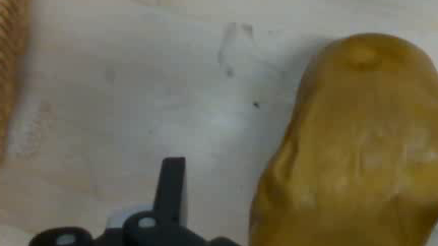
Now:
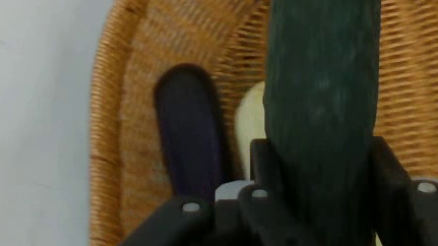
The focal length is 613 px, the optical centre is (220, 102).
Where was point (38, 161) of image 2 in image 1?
out of view
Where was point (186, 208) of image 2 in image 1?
on the gripper
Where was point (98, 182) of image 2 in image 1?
out of view
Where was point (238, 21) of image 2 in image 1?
out of view
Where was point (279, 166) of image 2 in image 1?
moved
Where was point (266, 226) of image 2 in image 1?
on the gripper
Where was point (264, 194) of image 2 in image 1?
on the gripper
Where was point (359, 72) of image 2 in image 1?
out of view
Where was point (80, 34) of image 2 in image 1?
out of view
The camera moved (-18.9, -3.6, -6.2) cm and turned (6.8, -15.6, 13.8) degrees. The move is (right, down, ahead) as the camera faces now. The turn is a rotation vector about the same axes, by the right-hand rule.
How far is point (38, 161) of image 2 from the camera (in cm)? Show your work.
Match in image 1: out of view, so can't triangulate
Depth ≈ 41.9 cm
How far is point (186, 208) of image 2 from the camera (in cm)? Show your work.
Match in image 1: it moves with the camera, so can't triangulate
Depth ≈ 14.5 cm
